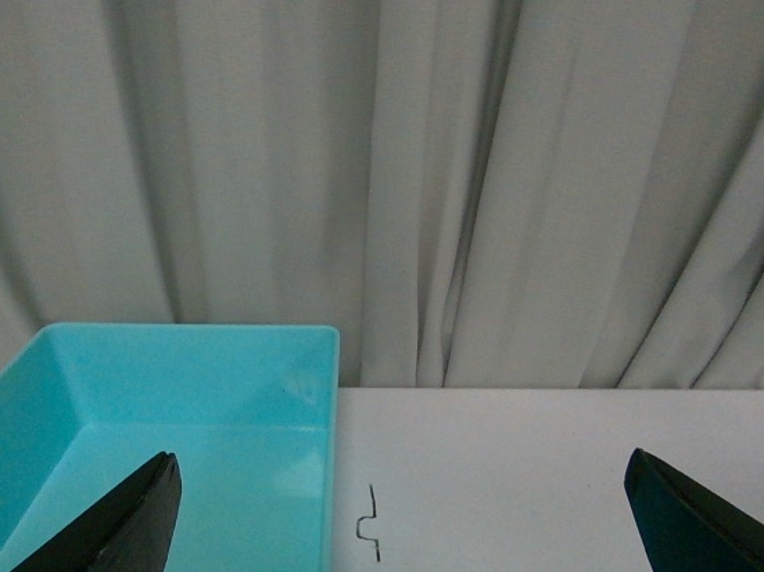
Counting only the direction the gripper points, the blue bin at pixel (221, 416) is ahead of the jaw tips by 0.315 m.
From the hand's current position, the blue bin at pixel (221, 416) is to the left.
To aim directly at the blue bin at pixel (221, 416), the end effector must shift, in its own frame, down.
